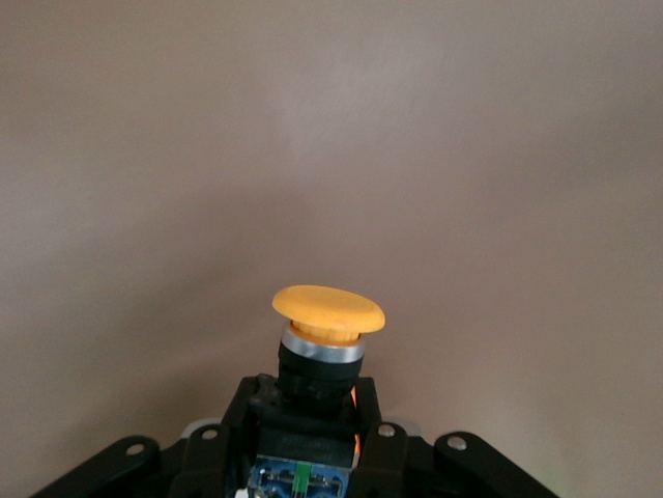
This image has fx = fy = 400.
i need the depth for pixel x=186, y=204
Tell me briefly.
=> 44.4 centimeters.
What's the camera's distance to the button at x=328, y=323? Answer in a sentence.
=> Its depth is about 13.0 centimeters.
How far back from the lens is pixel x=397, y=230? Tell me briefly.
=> Close to 48.0 centimeters.
